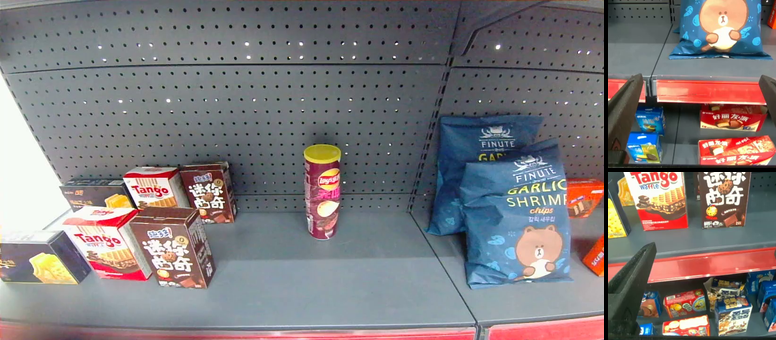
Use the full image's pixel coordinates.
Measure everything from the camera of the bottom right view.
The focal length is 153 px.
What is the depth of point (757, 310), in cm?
57.6
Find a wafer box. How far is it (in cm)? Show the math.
Pixel: (659, 200)
Edge pixels: (634, 201), (685, 197)
Span in pixels = √((685 - 634)² + (201 - 197)²) = 51 px
Actual span ≈ 9.9 cm
Distance = focal length × actual span / span in pixels = 153 × 9.9 / 51 = 29.7 cm
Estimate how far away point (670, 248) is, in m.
0.273
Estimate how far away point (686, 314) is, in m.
0.578
